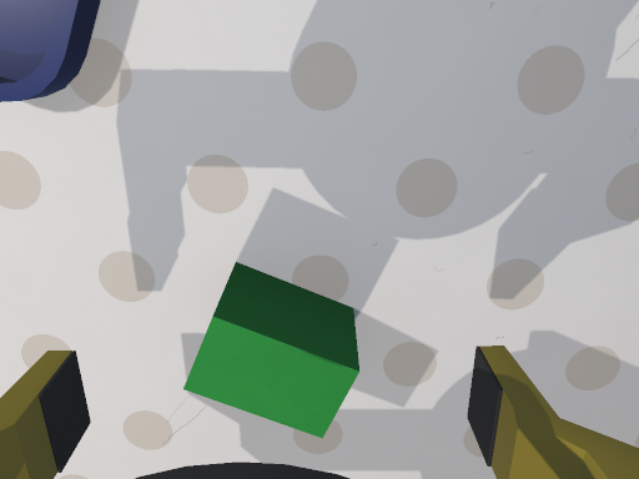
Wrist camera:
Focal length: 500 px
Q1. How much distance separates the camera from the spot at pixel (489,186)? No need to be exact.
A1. 6 inches

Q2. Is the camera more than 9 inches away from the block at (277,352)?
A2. Nope

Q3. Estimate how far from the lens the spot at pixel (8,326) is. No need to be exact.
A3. 7 inches

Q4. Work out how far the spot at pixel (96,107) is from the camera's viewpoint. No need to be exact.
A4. 6 inches

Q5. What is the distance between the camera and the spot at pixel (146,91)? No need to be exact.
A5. 6 inches

